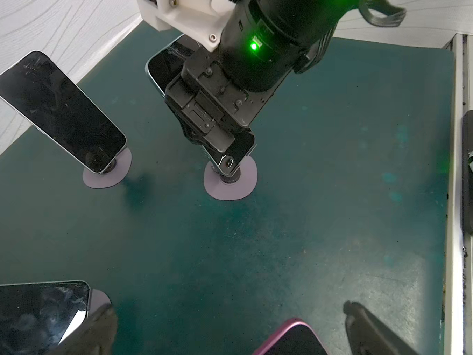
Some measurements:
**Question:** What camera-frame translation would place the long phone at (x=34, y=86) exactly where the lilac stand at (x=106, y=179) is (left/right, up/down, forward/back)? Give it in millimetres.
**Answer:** Right by 30 millimetres; down by 102 millimetres; forward by 108 millimetres.

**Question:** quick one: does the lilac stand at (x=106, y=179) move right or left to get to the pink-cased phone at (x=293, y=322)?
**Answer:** Right.

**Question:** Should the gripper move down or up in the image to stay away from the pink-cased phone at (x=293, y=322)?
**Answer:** Up.

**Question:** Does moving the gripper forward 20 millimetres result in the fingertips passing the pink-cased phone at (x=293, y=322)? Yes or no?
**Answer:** No.

